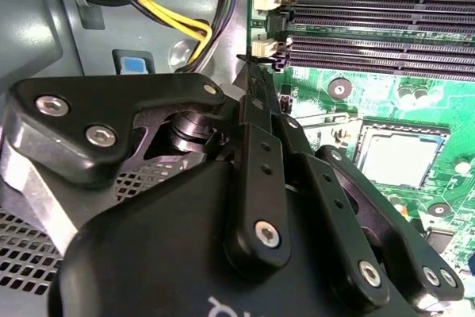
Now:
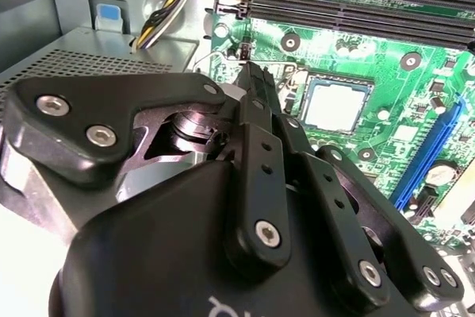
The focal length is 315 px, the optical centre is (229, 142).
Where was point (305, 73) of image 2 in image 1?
[359, 122]
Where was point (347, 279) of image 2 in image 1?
on the gripper
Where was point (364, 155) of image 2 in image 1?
[436, 210]
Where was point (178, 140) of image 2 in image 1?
moved
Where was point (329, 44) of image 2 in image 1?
[389, 88]
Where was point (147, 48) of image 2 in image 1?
hidden
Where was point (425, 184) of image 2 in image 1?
out of view
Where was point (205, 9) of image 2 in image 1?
[237, 56]
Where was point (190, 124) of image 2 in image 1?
moved
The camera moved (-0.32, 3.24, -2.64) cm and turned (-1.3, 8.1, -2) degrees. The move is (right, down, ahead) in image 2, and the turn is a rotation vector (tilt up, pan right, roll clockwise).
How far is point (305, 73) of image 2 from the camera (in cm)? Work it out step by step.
In image 1: (359, 122)
Lens distortion: small
With the camera's turn undone = (359, 122) rotated by (1.3, -8.1, 2) degrees = (310, 119)
Disparity in y = 119 - 73 = 46 px
Pixels from centre = 119 - 142 = -23 px
Depth = (focal length × move down - pixels from centre × move ahead) / disparity = (315 × 3.24 - (-23) × (-2.64)) / 46 = (1020.6 - 60.72) / 46 = 959.88 / 46 = 20.9 cm
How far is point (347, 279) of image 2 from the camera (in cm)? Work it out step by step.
In image 1: it moves with the camera, so can't triangulate
Depth ≈ 6.8 cm
